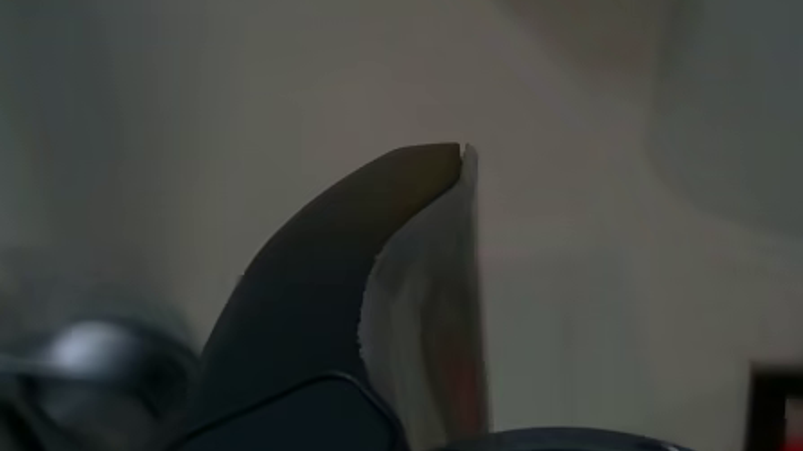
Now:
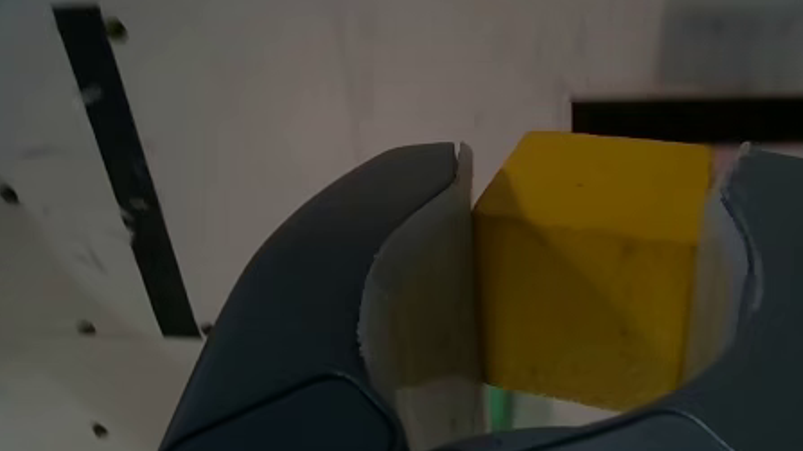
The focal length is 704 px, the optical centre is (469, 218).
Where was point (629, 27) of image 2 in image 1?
[792, 316]
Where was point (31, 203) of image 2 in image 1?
hidden
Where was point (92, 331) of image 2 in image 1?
out of view
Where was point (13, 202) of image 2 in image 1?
hidden
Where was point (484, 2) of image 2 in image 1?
[681, 294]
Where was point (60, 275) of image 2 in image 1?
out of view
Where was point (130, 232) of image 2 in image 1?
hidden
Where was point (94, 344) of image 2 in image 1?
out of view
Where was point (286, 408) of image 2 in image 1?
on the gripper
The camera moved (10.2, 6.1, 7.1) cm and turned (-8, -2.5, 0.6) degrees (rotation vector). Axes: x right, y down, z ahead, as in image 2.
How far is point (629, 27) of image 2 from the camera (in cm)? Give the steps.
Same point in image 1: (792, 316)
Lens distortion: small
With the camera's turn undone = (792, 316) rotated by (8, 2.5, -0.6) degrees = (827, 215)
Shift in x = 827 - 629 = 198 px
Pixels from centre = 827 - 469 = 358 px
Depth = (focal length * move right - pixels from centre * move ahead) / shift = (704 * 10.2 - 358 * 7.1) / 198 = (7180.8 - 2541.8) / 198 = 4639 / 198 = 23.4 cm
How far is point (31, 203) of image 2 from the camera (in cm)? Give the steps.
Same point in image 1: hidden, so can't triangulate
Depth by eye ~ 30.4 cm
